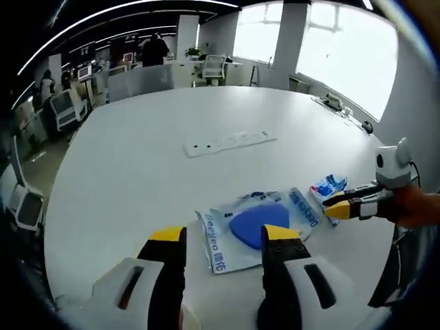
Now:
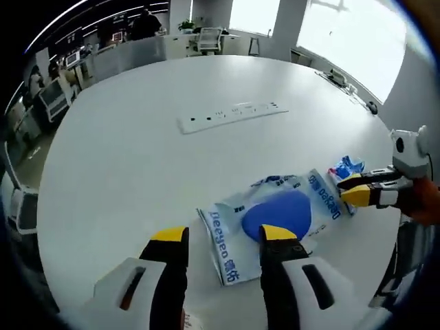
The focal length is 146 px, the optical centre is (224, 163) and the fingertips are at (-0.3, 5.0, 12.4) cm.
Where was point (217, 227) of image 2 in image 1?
[210, 226]
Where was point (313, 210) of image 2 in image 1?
[292, 219]
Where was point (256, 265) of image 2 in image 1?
[245, 260]
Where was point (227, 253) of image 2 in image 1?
[217, 247]
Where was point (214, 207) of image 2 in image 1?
[208, 211]
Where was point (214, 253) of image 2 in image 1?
[206, 245]
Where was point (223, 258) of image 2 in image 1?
[213, 251]
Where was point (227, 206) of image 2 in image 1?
[219, 212]
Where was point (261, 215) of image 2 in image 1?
[245, 221]
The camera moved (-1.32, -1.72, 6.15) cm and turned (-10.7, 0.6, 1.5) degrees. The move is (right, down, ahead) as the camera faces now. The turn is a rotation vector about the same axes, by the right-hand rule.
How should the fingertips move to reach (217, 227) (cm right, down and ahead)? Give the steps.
Same point in image 1: (210, 226)
Lens distortion: small
With the camera's turn undone = (210, 226) rotated by (10.7, -0.6, -1.5) degrees = (211, 196)
Parallax in y = 196 - 227 = -31 px
Pixels from centre = 196 - 163 = 33 px
Depth = (focal length × move down - pixels from centre × move ahead) / parallax = (146 × (-1.72) - 33 × 6.15) / (-31) = (-251.12 - 202.95) / (-31) = -454.07 / (-31) = 14.6 cm
Right of the camera ≈ -0.7 cm
Down from the camera ≈ 6.9 cm
From the fingertips = (right, down, depth) - fingertips = (-0.7, 6.9, 14.6) - (-0.3, 5.0, 12.4) = (-0.4, 1.9, 2.2) cm
If I closed now, would that point be between the fingertips? no
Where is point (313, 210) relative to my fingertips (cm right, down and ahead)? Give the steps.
Same point in image 1: (292, 219)
Lens distortion: too large to triangulate
Depth by eye ≈ 18.3 cm
Right of the camera ≈ 13.7 cm
Down from the camera ≈ 7.1 cm
From the fingertips = (right, down, depth) - fingertips = (13.7, 7.1, 18.3) - (-0.3, 5.0, 12.4) = (14.0, 2.1, 5.9) cm
If I closed now, would that point be between the fingertips? no
